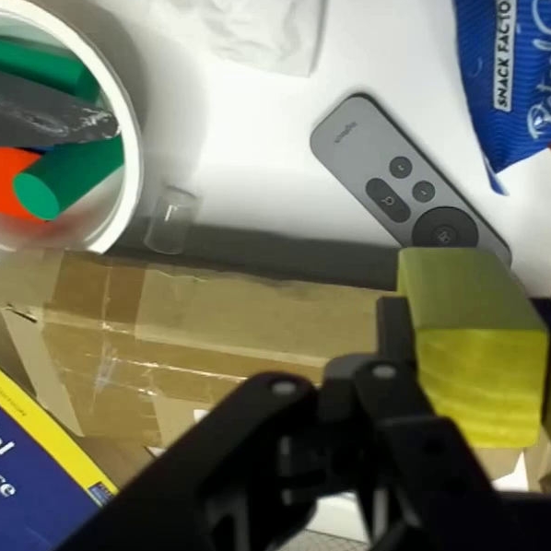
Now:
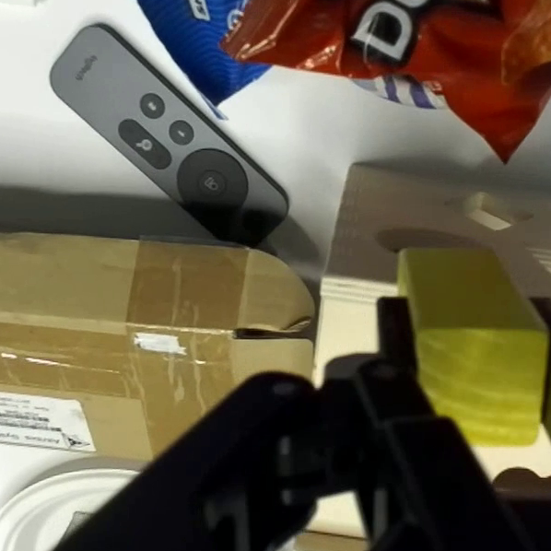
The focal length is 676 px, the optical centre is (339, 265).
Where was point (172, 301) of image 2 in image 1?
hidden
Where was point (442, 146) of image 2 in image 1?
out of view
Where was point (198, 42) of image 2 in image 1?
[491, 127]
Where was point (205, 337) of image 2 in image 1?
hidden
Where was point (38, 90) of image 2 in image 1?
[296, 150]
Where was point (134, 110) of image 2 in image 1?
[383, 170]
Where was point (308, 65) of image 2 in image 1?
out of view
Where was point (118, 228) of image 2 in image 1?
[346, 272]
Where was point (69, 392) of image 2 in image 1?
hidden
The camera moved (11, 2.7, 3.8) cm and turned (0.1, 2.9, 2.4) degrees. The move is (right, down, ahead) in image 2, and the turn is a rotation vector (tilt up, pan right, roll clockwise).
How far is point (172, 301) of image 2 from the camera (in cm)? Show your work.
Same point in image 1: hidden, so can't triangulate
Estimated depth ~ 32.0 cm
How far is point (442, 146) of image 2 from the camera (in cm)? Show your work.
Same point in image 1: out of view, so can't triangulate
Estimated depth ~ 35.5 cm
